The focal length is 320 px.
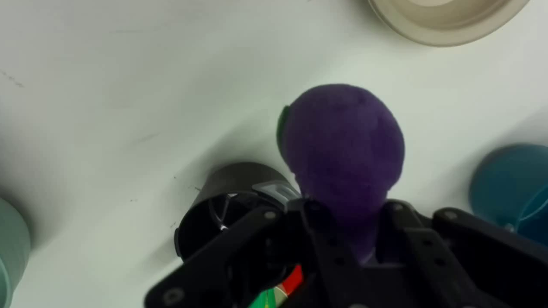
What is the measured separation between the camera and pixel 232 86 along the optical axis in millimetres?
319

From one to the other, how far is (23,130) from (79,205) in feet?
0.316

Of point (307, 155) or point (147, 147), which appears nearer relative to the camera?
point (307, 155)

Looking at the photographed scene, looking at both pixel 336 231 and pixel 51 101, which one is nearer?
pixel 336 231

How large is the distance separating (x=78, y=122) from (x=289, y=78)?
22.3 centimetres

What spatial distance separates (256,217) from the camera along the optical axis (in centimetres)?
11.9

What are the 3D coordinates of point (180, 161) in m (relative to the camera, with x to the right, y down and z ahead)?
(-0.102, 0.008, 0.347)

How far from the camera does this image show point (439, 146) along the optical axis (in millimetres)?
349

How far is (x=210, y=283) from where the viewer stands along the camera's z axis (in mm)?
88

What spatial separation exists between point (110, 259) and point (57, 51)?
0.243m

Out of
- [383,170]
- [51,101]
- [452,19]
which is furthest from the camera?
[51,101]

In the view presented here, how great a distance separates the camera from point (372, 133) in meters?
0.129

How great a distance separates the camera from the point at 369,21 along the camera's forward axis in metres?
0.300

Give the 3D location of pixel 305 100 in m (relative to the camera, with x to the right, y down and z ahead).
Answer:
(0.014, -0.024, 0.142)

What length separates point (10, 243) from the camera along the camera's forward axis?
320mm

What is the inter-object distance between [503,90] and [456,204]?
0.450ft

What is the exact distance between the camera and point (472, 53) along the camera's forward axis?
1.027 feet

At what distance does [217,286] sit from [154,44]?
0.907 ft

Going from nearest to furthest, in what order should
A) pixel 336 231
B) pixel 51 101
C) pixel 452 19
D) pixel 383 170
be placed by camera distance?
pixel 336 231 < pixel 383 170 < pixel 452 19 < pixel 51 101

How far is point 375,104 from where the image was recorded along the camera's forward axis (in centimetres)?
13.6

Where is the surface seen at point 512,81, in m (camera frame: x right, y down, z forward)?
(0.245, -0.075, 0.324)

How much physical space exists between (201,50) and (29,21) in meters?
0.158

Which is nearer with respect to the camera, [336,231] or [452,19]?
[336,231]
